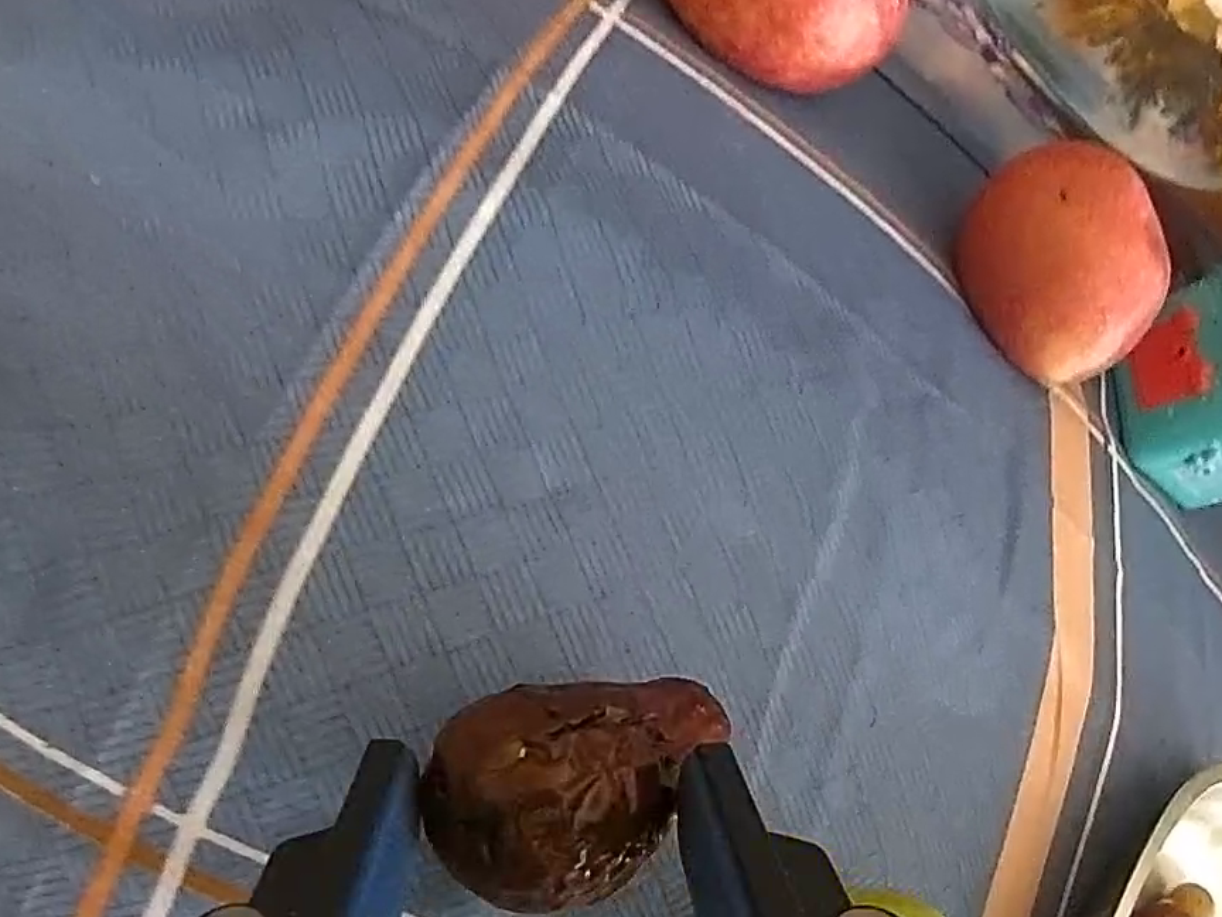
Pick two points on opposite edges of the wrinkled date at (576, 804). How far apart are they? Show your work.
Actual size ≈ 3.2 cm
Endpoints: (572, 682), (580, 906)
Size in pixels = √((580 − 572)² + (906 − 682)²) = 224 px
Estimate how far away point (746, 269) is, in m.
0.20
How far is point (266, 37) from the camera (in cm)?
15.7
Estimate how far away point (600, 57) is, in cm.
19.6
